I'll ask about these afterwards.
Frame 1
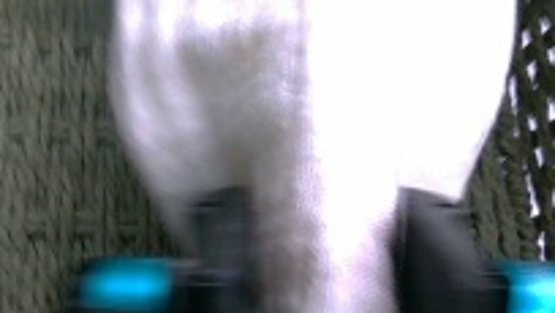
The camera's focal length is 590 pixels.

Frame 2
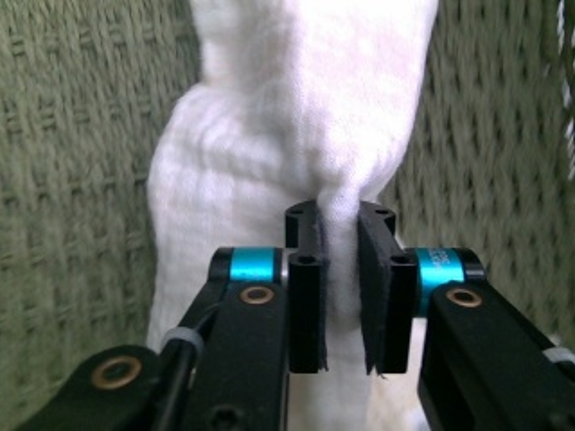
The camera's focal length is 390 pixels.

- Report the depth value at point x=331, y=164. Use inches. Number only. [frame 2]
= 3.9
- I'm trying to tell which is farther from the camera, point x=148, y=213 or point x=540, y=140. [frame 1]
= point x=540, y=140
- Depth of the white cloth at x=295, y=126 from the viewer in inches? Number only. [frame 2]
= 3.9
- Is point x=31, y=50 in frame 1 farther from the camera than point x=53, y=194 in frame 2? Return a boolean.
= True
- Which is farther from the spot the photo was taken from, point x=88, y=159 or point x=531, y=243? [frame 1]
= point x=531, y=243
